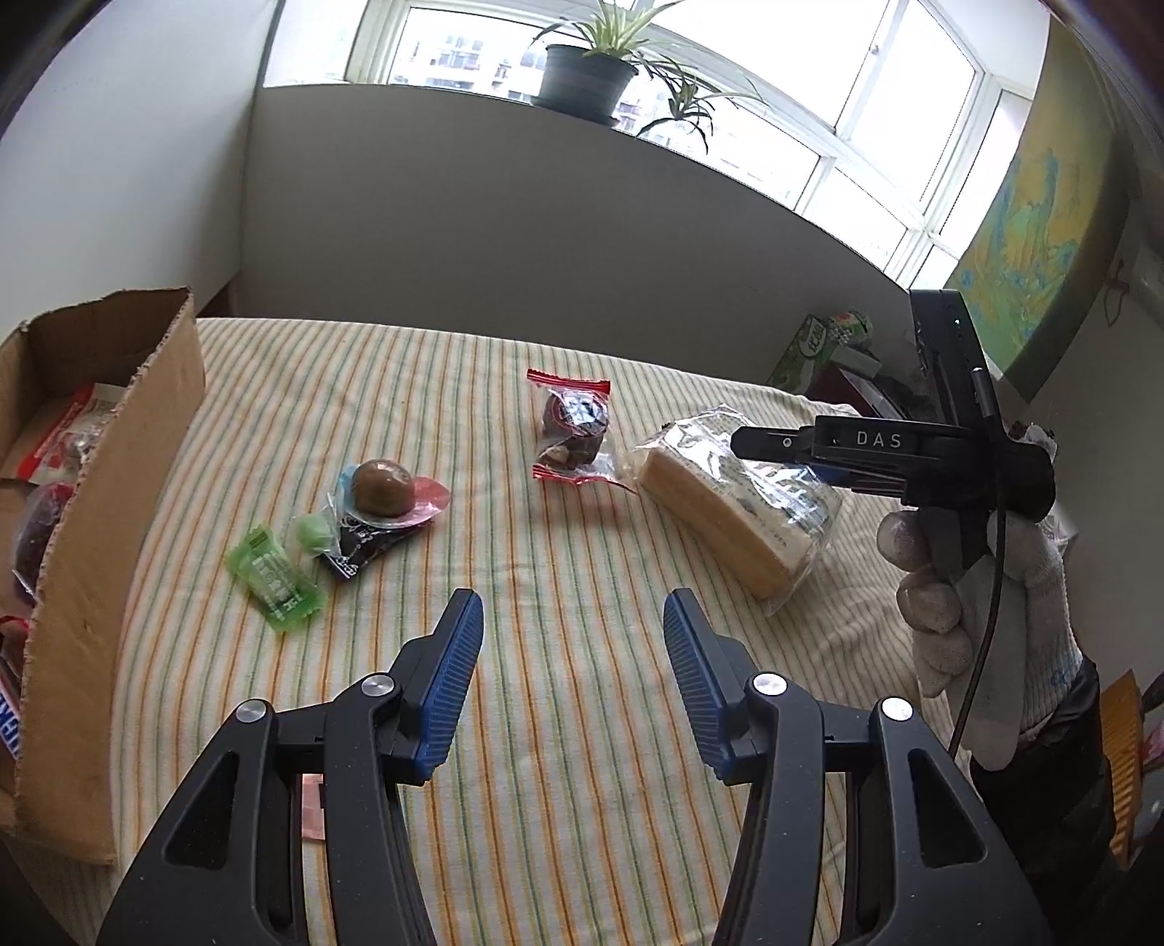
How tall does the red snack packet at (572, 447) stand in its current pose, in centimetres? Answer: 3 centimeters
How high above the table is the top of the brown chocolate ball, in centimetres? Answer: 2 centimeters
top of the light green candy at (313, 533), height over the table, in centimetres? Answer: 2 centimeters
